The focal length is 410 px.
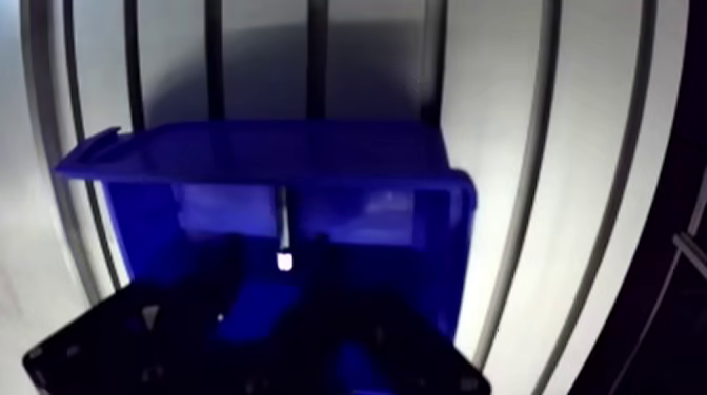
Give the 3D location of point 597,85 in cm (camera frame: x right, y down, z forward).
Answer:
(11.0, -5.5, 14.9)

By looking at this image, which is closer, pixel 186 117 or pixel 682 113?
pixel 186 117

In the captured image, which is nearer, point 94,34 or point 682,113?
point 94,34

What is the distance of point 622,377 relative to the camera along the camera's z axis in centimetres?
140.1

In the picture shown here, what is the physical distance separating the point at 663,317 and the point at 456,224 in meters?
1.747

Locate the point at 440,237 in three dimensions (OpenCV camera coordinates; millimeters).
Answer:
(32, 10, 139)

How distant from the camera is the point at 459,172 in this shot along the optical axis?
0.351 feet

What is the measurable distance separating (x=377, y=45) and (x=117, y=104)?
142mm

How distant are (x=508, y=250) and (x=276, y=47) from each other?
152mm

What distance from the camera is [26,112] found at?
0.188m

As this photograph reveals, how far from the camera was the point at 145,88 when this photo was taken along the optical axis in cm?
18.3

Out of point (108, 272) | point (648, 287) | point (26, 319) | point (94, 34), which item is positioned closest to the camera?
point (94, 34)

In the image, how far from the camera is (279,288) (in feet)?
0.686

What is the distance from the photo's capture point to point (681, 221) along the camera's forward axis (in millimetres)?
1075

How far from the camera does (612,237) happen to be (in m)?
0.179

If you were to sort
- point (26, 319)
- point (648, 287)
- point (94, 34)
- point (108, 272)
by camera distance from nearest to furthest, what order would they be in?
1. point (94, 34)
2. point (108, 272)
3. point (26, 319)
4. point (648, 287)

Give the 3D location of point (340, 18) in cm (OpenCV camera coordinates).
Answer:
(-0.4, -8.0, 15.7)

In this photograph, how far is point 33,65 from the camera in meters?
0.175

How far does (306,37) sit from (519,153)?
0.107m

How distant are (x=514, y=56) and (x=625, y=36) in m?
0.057

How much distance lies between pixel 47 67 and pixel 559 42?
278 millimetres

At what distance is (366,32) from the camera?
0.158 m

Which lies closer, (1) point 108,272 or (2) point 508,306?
(2) point 508,306
